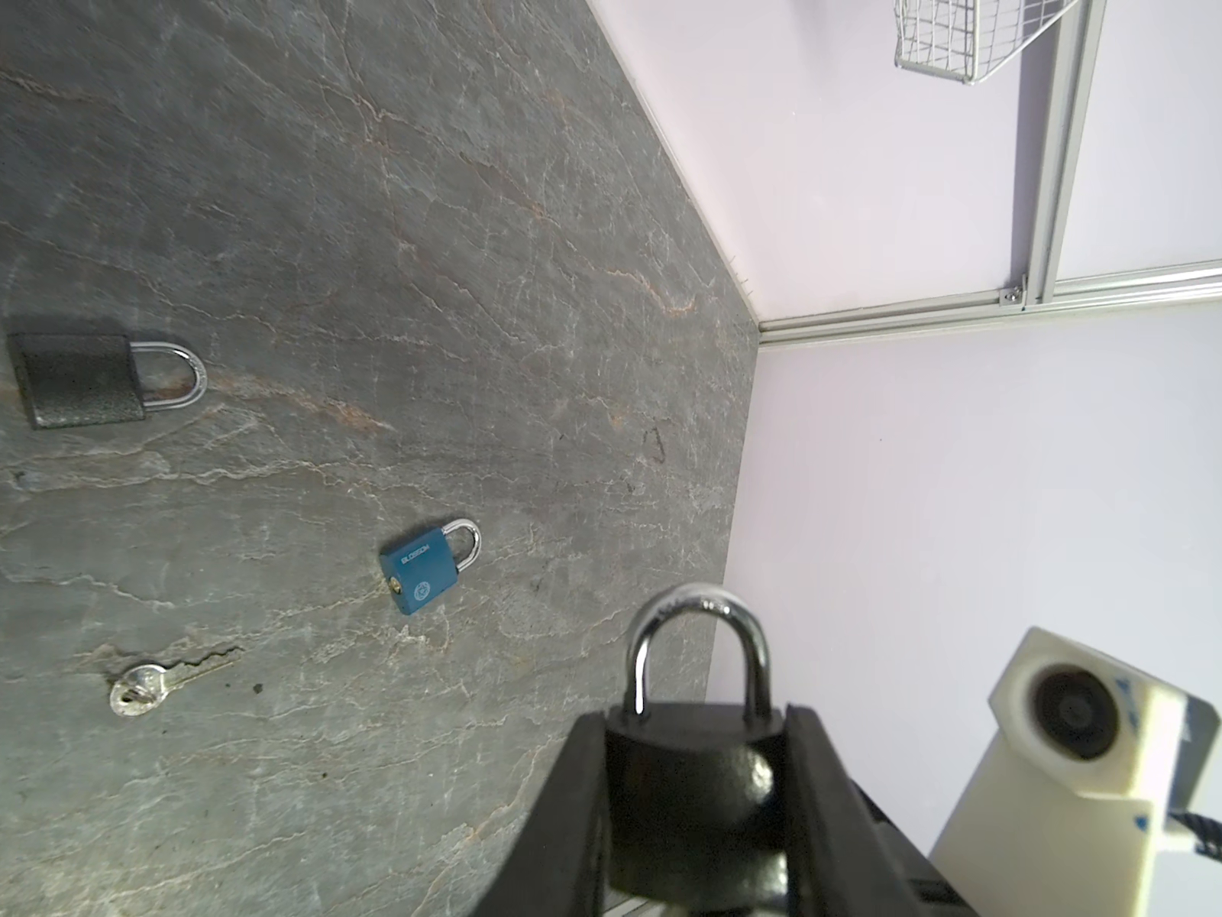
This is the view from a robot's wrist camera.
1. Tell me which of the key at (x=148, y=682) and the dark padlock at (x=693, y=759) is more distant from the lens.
The key.
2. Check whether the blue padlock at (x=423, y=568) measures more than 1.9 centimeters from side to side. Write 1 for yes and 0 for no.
1
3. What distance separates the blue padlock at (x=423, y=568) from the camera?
Approximately 30.4 centimeters.
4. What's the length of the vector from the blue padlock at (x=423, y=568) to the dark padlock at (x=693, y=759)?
Approximately 27.5 centimeters.
